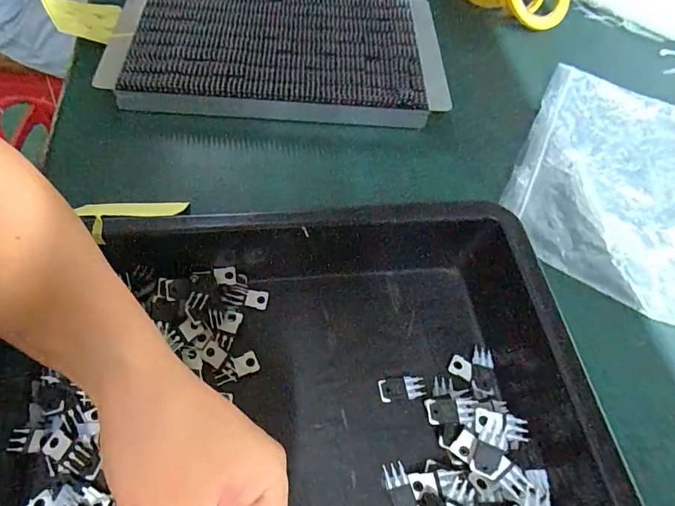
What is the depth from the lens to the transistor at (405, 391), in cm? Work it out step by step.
Edges: (378, 392), (426, 386)
Physical span parallel to the image plane ≈ 3.6 cm
Span in pixels = √((426 − 378)² + (392 − 386)²) = 48 px
Focal length ≈ 420 px
Depth = focal length × physical span ÷ span in pixels = 420 × 3.6 ÷ 48 = 31.5 cm
